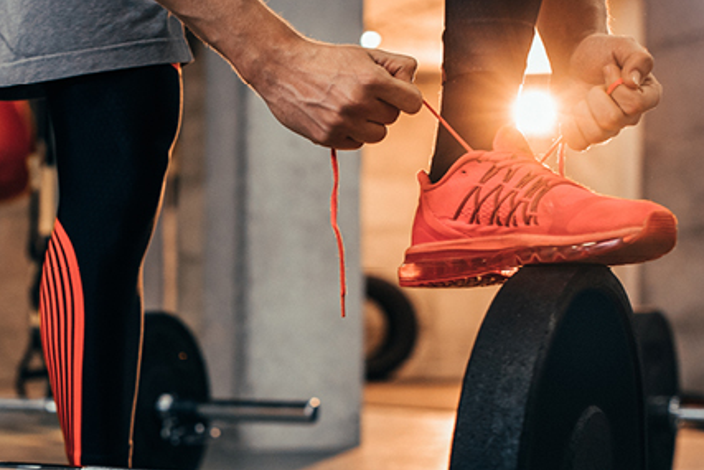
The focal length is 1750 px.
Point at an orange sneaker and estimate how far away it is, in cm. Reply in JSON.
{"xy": [521, 220], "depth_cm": 169.2}
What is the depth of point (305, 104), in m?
1.643
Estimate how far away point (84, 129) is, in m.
1.996
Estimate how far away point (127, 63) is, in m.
1.953
